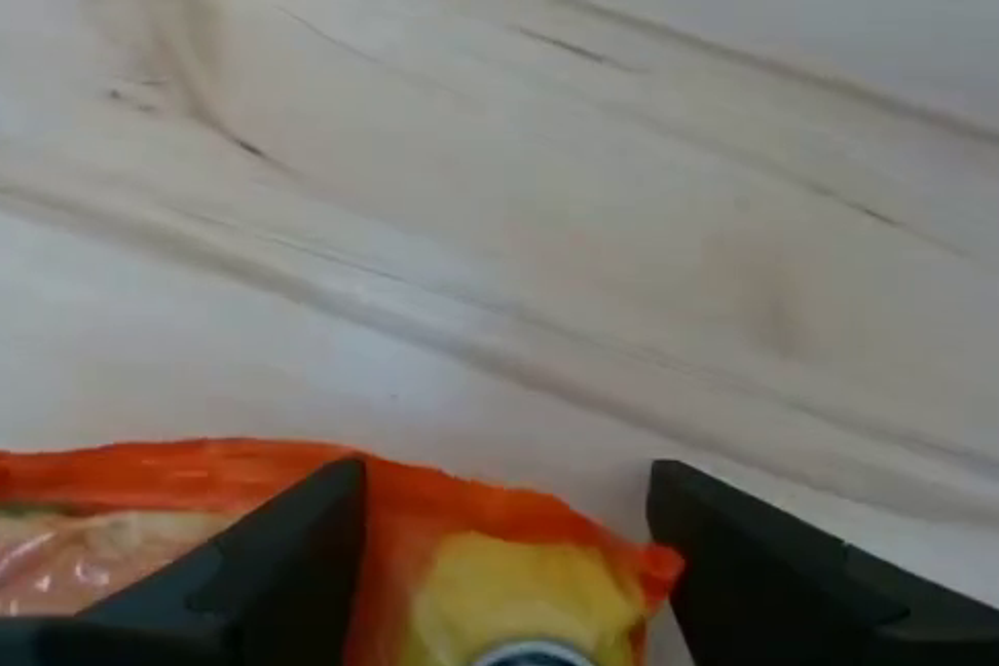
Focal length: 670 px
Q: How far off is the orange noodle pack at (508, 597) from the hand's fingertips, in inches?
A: 1.0
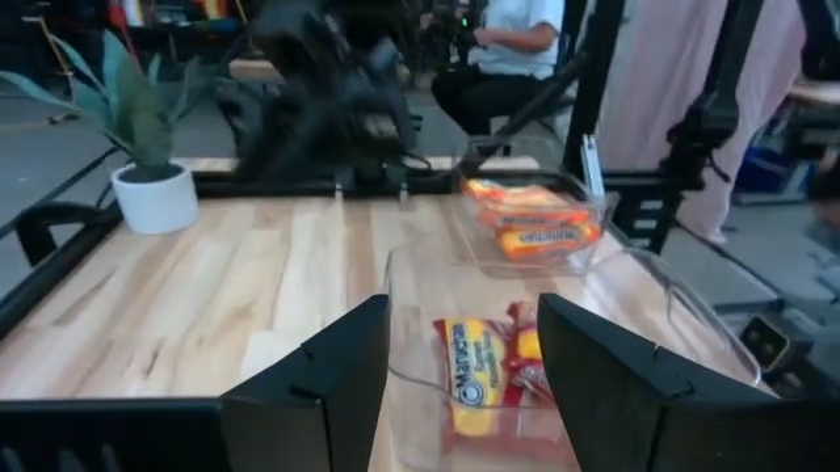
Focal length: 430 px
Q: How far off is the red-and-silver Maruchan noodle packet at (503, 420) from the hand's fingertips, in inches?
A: 10.3
